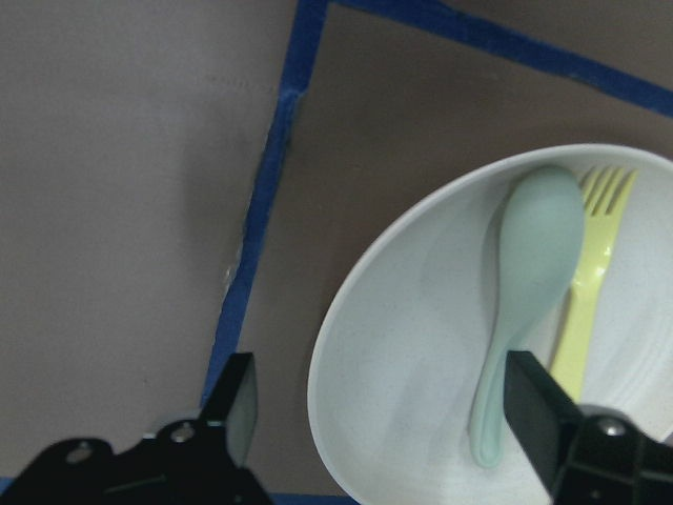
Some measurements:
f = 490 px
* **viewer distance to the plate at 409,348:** 23.0 centimeters
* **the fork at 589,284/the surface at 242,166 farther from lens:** the fork at 589,284
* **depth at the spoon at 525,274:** 19.8 centimeters
